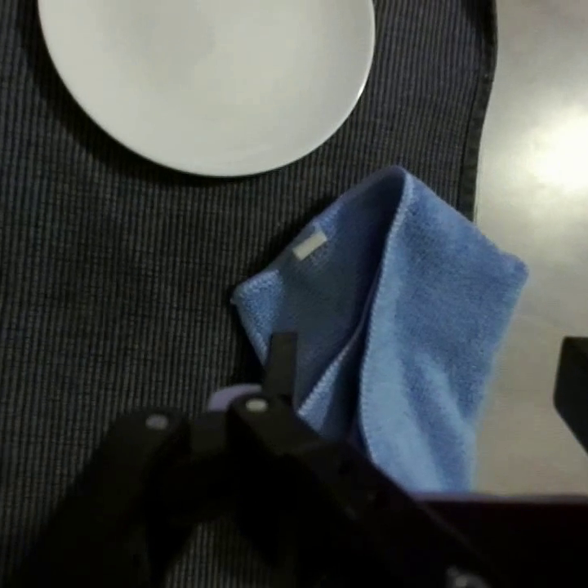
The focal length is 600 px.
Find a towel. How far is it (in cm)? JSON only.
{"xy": [431, 295], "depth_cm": 28.3}
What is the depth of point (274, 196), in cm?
28.2
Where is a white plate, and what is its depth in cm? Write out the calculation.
Location: (210, 81)
Opposite edges: (67, 88), (363, 88)
Size in the image = 363 - 67 = 296 px
True size ≈ 13.2 cm
Depth = focal length · true size / size in the image = 600 · 13.2 / 296 = 26.8 cm
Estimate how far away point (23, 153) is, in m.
0.25
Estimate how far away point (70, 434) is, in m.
0.26
